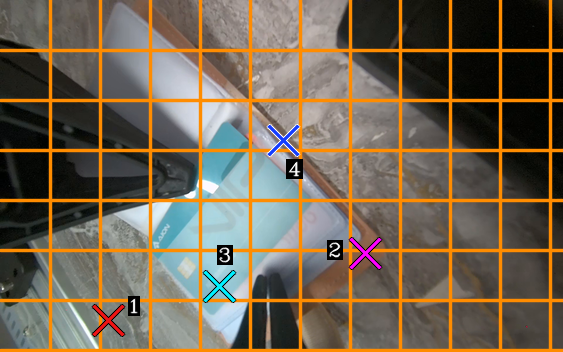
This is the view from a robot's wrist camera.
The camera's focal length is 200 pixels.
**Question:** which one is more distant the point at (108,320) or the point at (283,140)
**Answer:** The point at (108,320) is farther.

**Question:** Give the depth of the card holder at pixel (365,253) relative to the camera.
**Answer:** The depth is 8.6 cm.

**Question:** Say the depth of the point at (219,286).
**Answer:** Maybe 10.3 cm.

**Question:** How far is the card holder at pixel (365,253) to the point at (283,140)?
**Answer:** It comes to 6.0 cm.

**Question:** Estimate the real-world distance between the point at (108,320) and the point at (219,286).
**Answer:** Best guess: 13.4 cm.

